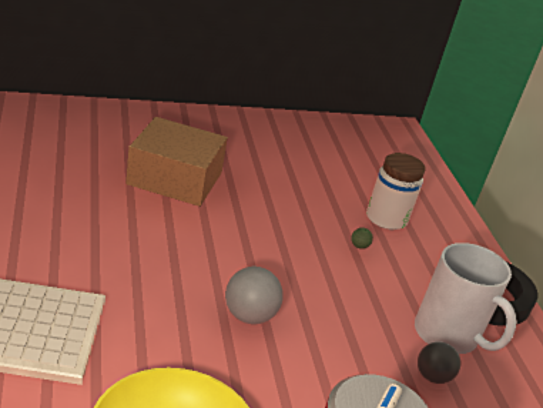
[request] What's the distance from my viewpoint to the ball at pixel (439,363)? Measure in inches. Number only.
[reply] 33.1
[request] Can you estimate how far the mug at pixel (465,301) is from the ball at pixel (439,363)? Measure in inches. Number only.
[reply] 3.1
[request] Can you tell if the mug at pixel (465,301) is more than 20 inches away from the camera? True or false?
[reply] true
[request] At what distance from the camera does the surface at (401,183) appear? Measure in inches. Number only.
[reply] 41.8
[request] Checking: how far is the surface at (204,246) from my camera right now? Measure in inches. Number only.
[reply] 39.3
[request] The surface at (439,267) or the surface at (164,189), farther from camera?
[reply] surface at (164,189)
